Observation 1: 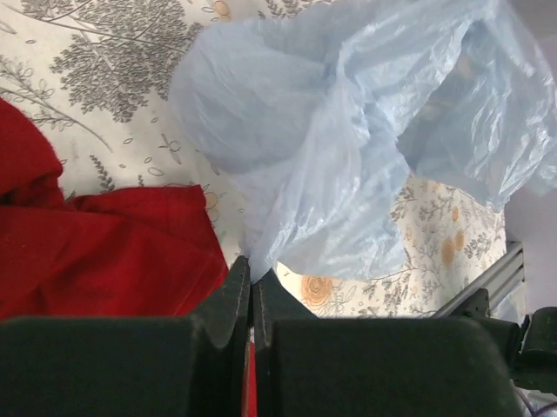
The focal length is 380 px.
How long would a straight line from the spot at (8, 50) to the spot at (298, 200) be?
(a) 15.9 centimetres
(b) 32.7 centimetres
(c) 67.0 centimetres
a

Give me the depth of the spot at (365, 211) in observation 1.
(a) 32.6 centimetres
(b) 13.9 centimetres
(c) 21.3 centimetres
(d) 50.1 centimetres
b

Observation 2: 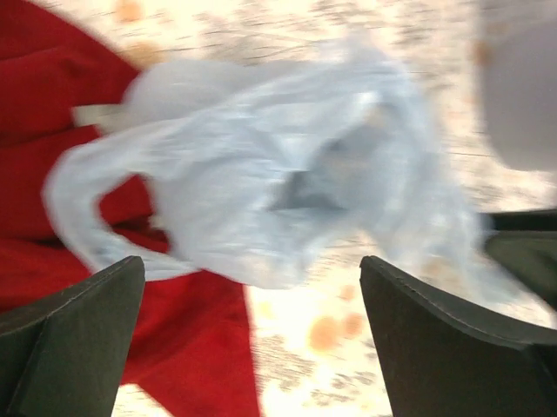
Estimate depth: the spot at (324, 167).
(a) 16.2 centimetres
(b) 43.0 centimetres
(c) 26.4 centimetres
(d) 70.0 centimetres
c

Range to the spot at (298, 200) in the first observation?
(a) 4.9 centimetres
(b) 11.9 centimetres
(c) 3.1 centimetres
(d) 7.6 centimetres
b

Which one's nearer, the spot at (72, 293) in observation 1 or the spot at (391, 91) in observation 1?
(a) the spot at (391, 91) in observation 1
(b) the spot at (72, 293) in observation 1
a

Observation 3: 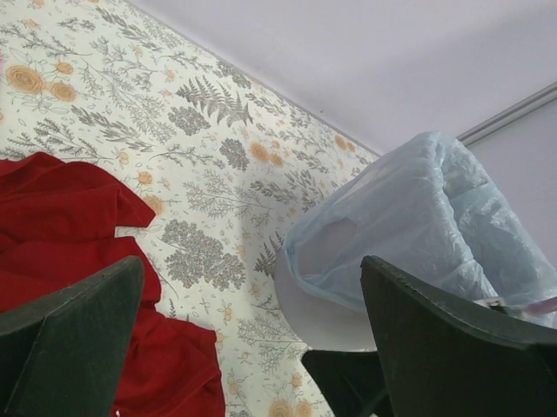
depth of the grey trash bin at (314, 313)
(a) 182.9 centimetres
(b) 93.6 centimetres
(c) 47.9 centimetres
c

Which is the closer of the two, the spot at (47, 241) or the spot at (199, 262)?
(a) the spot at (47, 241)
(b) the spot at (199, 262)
a

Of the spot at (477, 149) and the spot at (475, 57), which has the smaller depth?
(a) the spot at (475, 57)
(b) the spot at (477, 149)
a

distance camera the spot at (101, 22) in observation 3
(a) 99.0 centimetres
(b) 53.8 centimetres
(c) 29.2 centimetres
b

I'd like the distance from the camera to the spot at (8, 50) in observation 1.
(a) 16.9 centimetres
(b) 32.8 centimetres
a

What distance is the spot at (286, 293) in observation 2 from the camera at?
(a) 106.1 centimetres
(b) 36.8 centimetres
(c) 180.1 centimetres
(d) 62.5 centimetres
b

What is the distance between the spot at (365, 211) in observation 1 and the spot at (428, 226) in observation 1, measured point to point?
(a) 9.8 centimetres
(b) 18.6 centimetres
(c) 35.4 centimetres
c

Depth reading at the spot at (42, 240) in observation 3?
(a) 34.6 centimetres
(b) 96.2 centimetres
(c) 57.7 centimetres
a

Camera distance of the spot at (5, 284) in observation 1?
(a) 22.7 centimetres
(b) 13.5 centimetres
b

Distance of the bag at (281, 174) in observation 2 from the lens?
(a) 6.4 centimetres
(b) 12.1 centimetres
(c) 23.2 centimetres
c

